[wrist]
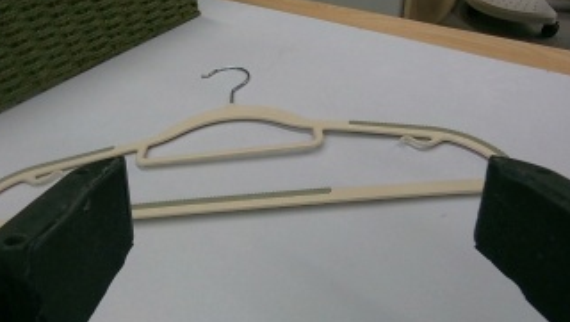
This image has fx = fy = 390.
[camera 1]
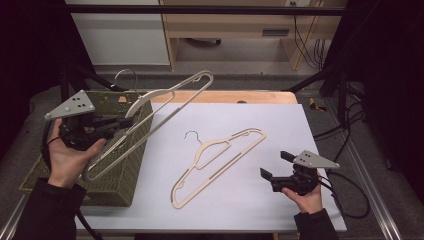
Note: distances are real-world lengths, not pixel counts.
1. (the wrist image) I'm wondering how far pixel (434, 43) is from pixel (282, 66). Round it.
0.19 m.
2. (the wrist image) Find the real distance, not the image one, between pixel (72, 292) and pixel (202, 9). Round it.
0.55 m.
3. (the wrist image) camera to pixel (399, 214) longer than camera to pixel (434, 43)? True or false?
False.
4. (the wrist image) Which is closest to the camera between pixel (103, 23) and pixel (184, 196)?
Pixel (184, 196).
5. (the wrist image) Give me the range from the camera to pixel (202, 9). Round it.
0.56 m.
